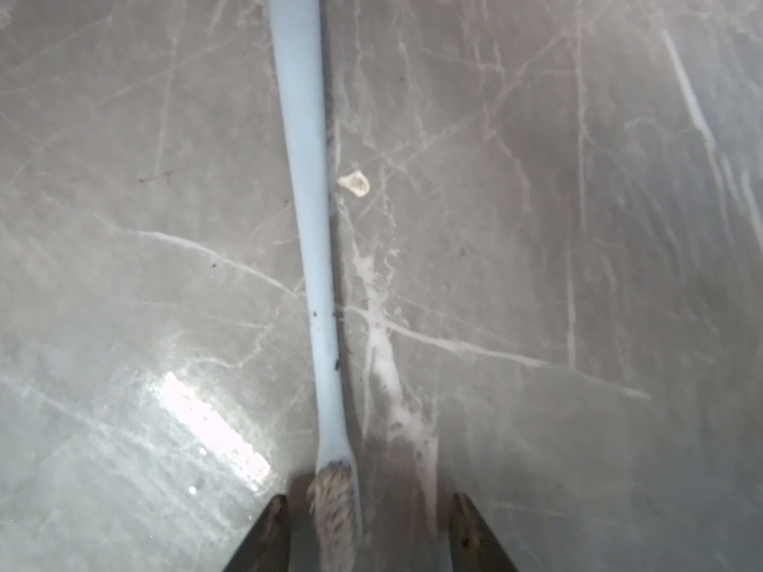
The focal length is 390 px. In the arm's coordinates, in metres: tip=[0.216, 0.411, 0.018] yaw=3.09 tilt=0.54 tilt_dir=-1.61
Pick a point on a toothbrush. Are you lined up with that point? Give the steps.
Toothbrush: at (287, 33)
Going straight down, the gripper lands at: (372, 509)
Gap right in the picture ≈ -0.024 m
Gap up in the picture ≈ 0.115 m
Picture right, in the arm's axes = (cos(yaw), sin(yaw)) = (cos(3.09), sin(3.09)) = (-0.999, 0.052)
Picture up, in the arm's axes = (-sin(yaw), cos(yaw)) = (-0.052, -0.999)
Move = gap right * picture right + gap up * picture up = -0.024 * (-0.999, 0.052) + 0.115 * (-0.052, -0.999) = (0.018, -0.116) m
Goal = tip + move = (0.216, 0.411) + (0.018, -0.116) = (0.234, 0.295) m
Length of the move = sqrt(0.018^2 + (-0.116)^2) = 0.117 m
Lined up (within 0.02 m)? 0.117 >= 0.02, so no
